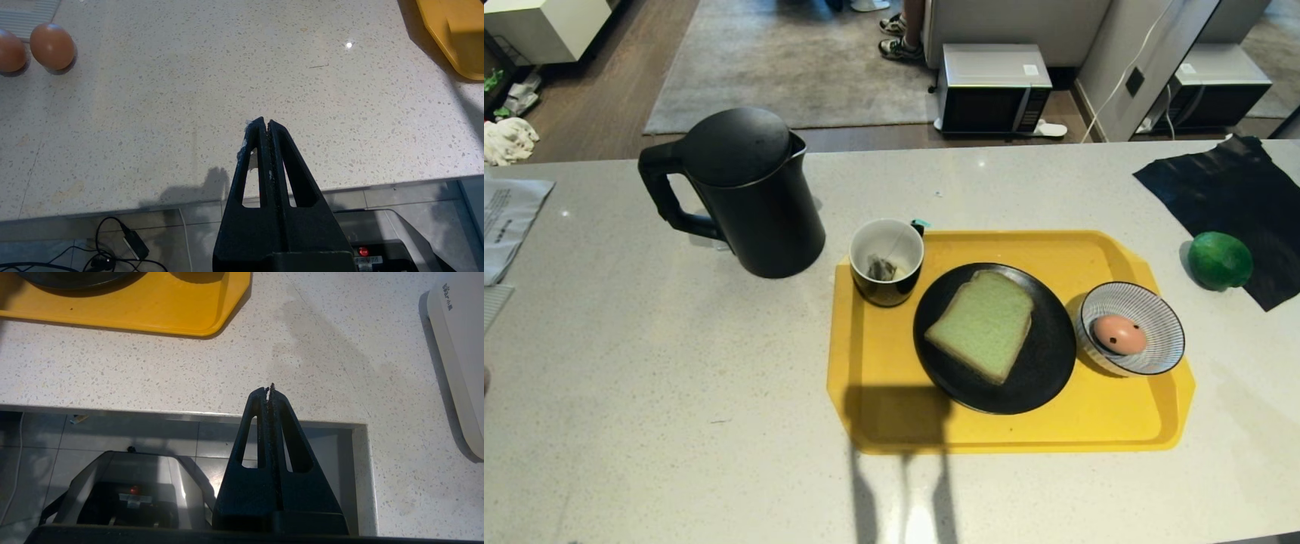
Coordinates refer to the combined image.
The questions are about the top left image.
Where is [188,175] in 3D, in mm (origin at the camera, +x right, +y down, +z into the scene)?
(-60, 44, 289)

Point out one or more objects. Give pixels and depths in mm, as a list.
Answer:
- tray (458, 42): 334 mm

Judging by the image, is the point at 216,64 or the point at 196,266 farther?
the point at 196,266

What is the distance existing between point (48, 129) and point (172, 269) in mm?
903

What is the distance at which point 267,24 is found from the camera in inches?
14.11

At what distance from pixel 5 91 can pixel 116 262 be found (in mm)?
924

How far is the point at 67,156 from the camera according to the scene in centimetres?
30.5

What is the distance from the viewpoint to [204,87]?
325 millimetres

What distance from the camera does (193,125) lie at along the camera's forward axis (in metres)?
0.309

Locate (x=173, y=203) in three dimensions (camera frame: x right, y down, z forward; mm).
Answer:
(-74, 73, 279)

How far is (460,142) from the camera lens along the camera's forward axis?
28.9 centimetres

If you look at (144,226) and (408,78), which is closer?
(408,78)

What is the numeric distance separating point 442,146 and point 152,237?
1.080m

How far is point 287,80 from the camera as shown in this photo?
0.325 m

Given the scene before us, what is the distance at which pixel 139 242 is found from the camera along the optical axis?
105.8 centimetres

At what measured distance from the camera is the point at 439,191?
1074mm

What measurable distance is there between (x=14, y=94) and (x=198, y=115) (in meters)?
0.252

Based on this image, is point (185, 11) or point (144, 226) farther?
point (144, 226)
